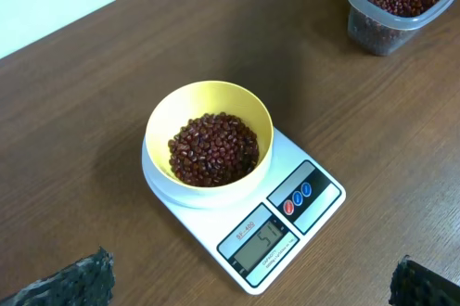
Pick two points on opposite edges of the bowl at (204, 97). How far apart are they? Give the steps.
True size ≈ 12.8 cm
Edges: (209, 81), (209, 206)
Apparent size = 206 - 81 = 125 px
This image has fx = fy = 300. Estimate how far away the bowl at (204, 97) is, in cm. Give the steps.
Distance from the camera = focal length * true size / apparent size = 300 * 12.8 / 125 = 30.7 cm
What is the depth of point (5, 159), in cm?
36.0
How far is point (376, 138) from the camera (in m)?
0.386
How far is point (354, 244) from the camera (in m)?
0.326
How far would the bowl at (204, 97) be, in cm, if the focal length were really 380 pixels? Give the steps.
Distance from the camera = focal length * true size / apparent size = 380 * 12.8 / 125 = 38.9 cm
